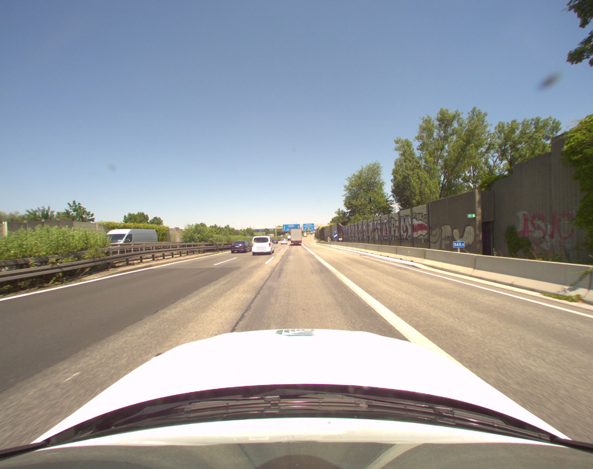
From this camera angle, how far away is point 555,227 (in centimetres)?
832

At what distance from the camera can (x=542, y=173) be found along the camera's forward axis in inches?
345

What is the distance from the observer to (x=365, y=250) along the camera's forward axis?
23090 mm

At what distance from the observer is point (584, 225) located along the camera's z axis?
6.89 meters

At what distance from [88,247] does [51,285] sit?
2323 mm

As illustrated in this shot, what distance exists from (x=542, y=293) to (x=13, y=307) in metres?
13.5

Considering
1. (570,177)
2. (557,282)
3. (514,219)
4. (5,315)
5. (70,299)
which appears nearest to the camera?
(5,315)

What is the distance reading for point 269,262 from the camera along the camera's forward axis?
16131 mm

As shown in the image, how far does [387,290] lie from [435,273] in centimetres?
434

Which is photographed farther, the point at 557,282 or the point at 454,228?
the point at 454,228

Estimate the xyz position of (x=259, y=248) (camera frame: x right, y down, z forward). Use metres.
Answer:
(-3.43, 1.29, 21.74)

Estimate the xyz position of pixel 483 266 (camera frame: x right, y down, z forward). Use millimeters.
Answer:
(6693, 1151, 8677)

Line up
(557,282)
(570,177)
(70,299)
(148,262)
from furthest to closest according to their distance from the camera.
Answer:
(148,262), (570,177), (70,299), (557,282)

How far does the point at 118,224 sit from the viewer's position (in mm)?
39921

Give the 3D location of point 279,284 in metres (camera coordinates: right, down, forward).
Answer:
(-0.59, 1.69, 8.20)

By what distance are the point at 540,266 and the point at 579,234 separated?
2219 mm

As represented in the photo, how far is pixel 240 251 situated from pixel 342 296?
21.8m

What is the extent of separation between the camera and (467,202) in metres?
11.1

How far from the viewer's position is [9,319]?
4934mm

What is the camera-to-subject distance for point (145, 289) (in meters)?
7.80

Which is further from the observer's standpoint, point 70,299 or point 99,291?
point 99,291

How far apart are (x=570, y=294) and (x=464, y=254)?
410cm

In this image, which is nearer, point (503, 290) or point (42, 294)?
point (503, 290)
